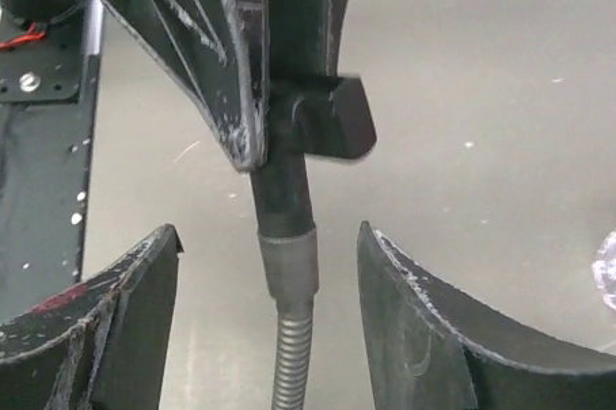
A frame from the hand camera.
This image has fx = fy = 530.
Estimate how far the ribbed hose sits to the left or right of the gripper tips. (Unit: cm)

right 0.7

